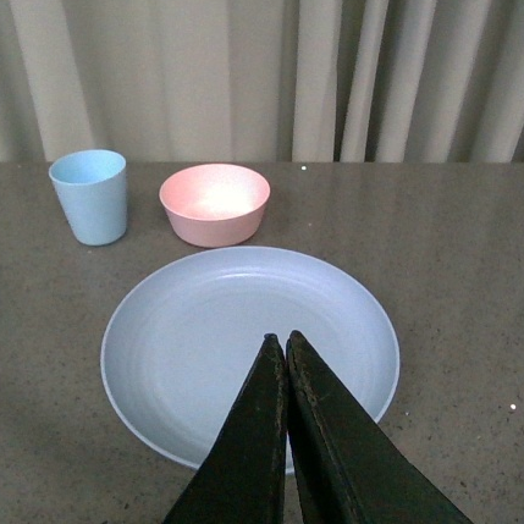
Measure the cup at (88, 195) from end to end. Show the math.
Actual size ~ 10.2 cm
Edge pixels: (86, 151), (91, 245)
Apparent size = sqrt((91 - 86)**2 + (245 - 151)**2) = 94 px
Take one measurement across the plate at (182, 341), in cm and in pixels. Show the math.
Actual size ~ 21.9 cm
Edge pixels: (104, 385), (384, 312)
Apparent size = sqrt((384 - 104)**2 + (385 - 312)**2) = 289 px
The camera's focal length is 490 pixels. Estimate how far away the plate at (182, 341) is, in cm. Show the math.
Distance from the camera = focal length * actual size / apparent size = 490 * 21.9 / 289 = 37.1 cm
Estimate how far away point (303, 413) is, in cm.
8.0
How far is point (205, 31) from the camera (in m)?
0.57
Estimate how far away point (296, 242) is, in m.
0.52
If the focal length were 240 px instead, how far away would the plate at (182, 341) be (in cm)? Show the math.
Distance from the camera = focal length * actual size / apparent size = 240 * 21.9 / 289 = 18.2 cm
